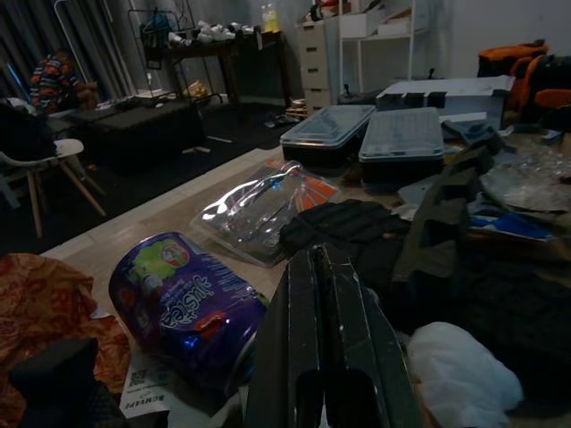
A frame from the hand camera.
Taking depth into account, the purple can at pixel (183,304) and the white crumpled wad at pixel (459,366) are 0.14 m apart.
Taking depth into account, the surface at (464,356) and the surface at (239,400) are 0.11 m apart.
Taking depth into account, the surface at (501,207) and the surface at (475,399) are 0.21 m apart.
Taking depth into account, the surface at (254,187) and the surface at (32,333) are 0.23 m apart.
